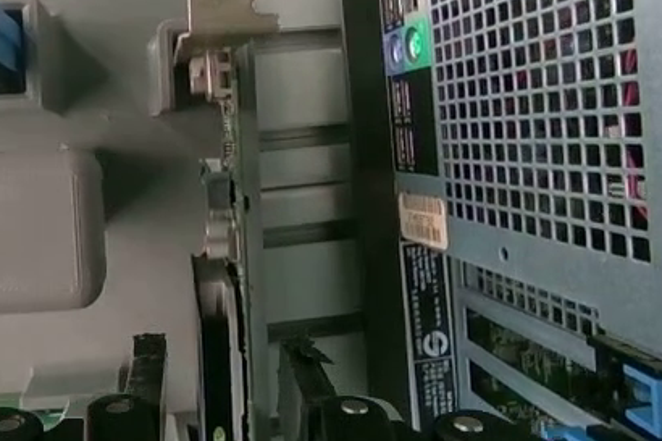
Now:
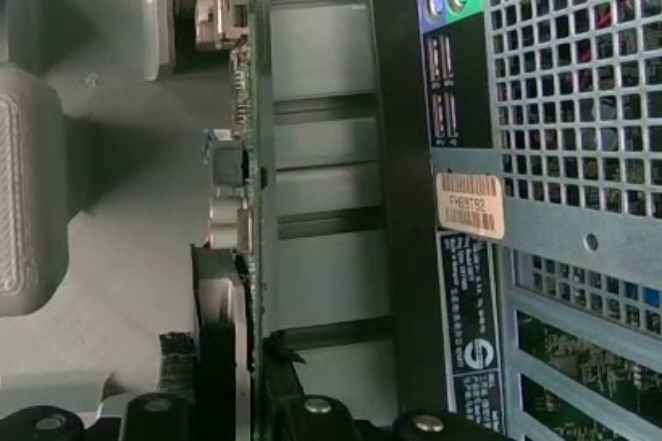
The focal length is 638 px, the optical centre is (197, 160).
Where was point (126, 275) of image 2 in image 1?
[138, 280]
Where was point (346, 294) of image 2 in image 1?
[325, 293]
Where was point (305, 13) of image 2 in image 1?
[289, 56]
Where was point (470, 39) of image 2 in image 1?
[423, 86]
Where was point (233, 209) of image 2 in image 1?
[224, 227]
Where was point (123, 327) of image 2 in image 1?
[136, 323]
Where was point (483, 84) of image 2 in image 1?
[431, 124]
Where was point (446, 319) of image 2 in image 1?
[408, 314]
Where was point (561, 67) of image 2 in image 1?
[483, 116]
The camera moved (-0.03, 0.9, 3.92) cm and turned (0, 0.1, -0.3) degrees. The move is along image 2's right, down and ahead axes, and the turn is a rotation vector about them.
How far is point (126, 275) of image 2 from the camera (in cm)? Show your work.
Same point in image 1: (138, 280)
Lens distortion: small
With the camera's turn undone = (138, 280) rotated by (0, -0.1, 0.3) degrees = (136, 280)
Shift in x = 136 − 126 = 10 px
Pixels from centre = 136 − 197 = -61 px
Depth = (focal length × move right − pixels from centre × move ahead) / shift = (638 × (-0.03) − (-61) × 3.92) / 10 = (-19.14 − (-239.12)) / 10 = 219.98 / 10 = 22.0 cm
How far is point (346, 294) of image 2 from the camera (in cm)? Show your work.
Same point in image 1: (325, 293)
Lens distortion: small
With the camera's turn undone = (325, 293) rotated by (0, -0.1, 0.3) degrees = (323, 294)
Shift in x = 323 − 346 = -23 px
Pixels from centre = 323 − 197 = 126 px
Depth = (focal length × move right − pixels from centre × move ahead) / shift = (638 × (-0.03) − 126 × 3.92) / (-23) = (-19.14 − 493.92) / (-23) = -513.06 / (-23) = 22.3 cm
